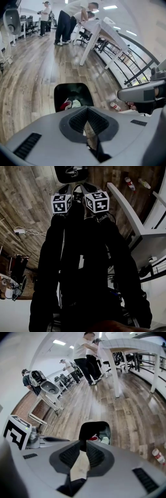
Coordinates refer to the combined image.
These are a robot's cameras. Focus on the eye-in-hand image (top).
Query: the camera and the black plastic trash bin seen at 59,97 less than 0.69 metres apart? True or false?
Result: true
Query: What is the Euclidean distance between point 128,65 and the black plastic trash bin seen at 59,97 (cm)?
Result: approx 527.7 centimetres
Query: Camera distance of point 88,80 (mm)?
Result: Around 758 millimetres.
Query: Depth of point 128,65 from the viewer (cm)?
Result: Close to 314.6 centimetres.
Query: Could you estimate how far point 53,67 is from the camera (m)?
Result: Point 53,67 sits about 0.664 metres away.
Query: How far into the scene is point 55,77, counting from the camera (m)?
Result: 0.591 metres or so.
